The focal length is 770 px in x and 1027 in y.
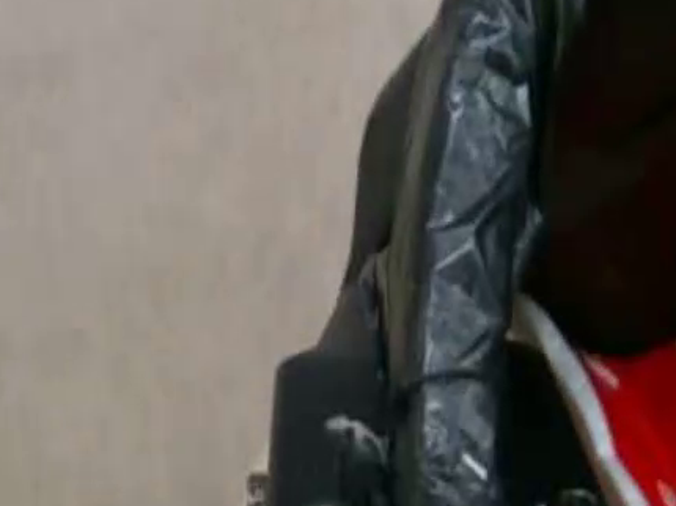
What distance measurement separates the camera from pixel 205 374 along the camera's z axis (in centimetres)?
46.8

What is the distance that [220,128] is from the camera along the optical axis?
55.2cm

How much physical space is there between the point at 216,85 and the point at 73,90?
0.366 feet

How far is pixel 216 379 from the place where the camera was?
1.529 ft

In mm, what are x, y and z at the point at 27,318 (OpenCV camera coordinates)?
(-207, 33, 498)

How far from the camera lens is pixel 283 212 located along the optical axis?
0.52 metres

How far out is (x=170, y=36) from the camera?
1.954 feet

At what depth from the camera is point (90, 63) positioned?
0.59m

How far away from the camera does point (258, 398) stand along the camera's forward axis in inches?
18.01

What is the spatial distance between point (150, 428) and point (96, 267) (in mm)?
101

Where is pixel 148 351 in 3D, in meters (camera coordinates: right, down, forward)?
(-0.121, 0.047, 0.479)

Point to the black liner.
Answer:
(464, 245)

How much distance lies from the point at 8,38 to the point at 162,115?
154 mm

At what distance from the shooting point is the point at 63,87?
583 mm

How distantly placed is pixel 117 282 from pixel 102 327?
0.03 m
